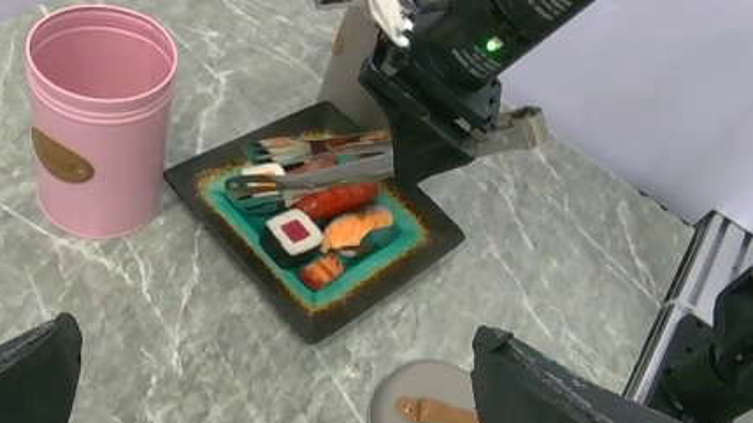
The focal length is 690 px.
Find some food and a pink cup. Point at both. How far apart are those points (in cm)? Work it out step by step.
Food: at (325, 269), depth: about 58.7 cm
Pink cup: at (102, 64), depth: about 54.4 cm
Difference across the image: about 24.2 cm
Depth difference = 58.7 - 54.4 = 4.3 cm
Distance = sqrt(difference across the image^2 + depth difference^2) = sqrt(24.2^2 + 4.3^2) = 24.6 cm
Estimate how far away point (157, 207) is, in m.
0.605
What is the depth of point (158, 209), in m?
0.613
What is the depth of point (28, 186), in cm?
59.2
